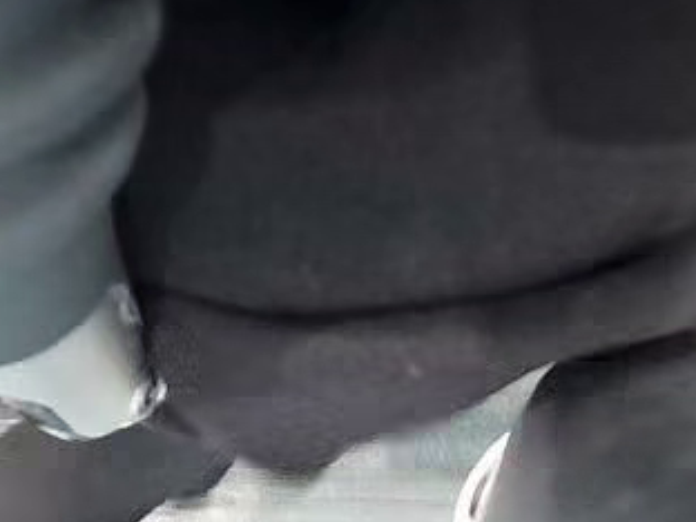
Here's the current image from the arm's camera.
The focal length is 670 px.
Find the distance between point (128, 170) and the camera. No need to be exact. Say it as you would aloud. eight centimetres
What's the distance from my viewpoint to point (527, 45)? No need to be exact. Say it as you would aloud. ten centimetres
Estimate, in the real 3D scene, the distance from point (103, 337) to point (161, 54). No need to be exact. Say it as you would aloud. four centimetres
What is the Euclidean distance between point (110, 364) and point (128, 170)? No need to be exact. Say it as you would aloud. three centimetres
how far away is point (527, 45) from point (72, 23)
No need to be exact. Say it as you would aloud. six centimetres
